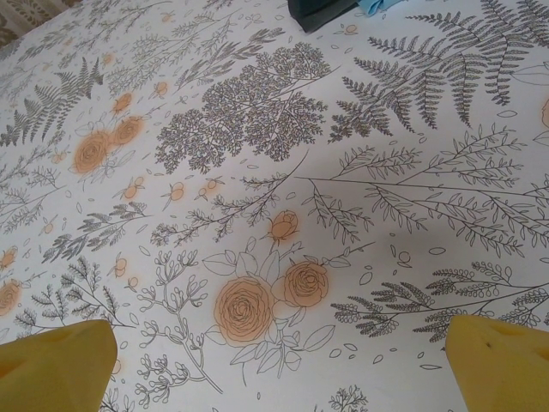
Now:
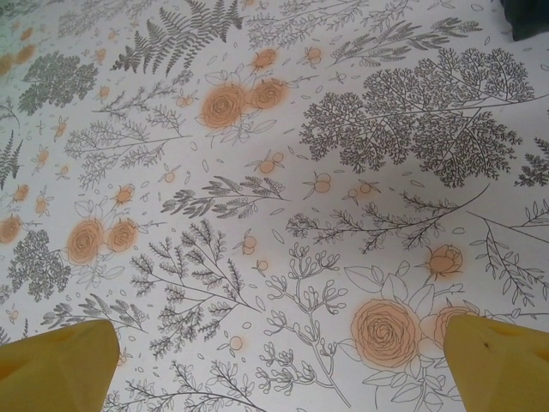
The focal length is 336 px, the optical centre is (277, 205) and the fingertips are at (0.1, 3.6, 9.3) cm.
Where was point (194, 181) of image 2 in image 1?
[70, 225]
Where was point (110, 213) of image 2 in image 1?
out of view
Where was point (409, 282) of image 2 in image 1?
[257, 255]
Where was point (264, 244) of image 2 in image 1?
[133, 261]
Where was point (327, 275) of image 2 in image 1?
[188, 271]
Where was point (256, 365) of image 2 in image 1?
[135, 381]
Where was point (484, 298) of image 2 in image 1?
[320, 247]
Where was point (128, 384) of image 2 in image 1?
out of view
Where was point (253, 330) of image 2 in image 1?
[130, 348]
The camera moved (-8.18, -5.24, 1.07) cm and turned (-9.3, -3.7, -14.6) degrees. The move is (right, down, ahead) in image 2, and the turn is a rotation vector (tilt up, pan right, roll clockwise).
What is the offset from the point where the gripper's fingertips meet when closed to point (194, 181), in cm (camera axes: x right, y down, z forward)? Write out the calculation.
Match in image 1: (70, 225)
Lens distortion: small
With the camera's turn undone = (70, 225) rotated by (9.3, 3.7, 14.6) degrees = (104, 122)
Disparity in x = 104 - 194 = -90 px
Pixels from centre = 104 - 277 = -173 px
Depth = (focal length * move right - pixels from centre * move ahead) / disparity = (336 * (-8.18) - (-173) * 1.07) / (-90) = (-2748.48 - (-185.11)) / (-90) = -2563.37 / (-90) = 28.5 cm
Right of the camera = (x - centre x) * depth / focal length = (194 - 277) * 28.5 / 336 = -7.0 cm
Down from the camera = (y - centre y) * depth / focal length = (181 - 205) * 28.5 / 336 = -2.0 cm
Offset = (right, down, depth) - fingertips = (-7.0, -2.0, 28.5) - (0.1, 3.6, 9.3) = (-7.1, -5.6, 19.2) cm
Would the fingertips close on that exact spot? no
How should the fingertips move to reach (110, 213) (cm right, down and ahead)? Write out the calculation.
Match in image 1: out of view, so can't triangulate
Depth by eye: about 29.7 cm
Right of the camera = (x - centre x) * depth / focal length = (110 - 277) * 29.7 / 336 = -14.8 cm
Down from the camera = (y - centre y) * depth / focal length = (213 - 205) * 29.7 / 336 = 0.7 cm
Offset = (right, down, depth) - fingertips = (-14.8, 0.7, 29.7) - (0.1, 3.6, 9.3) = (-14.9, -2.9, 20.4) cm
Would the fingertips close on that exact spot? no
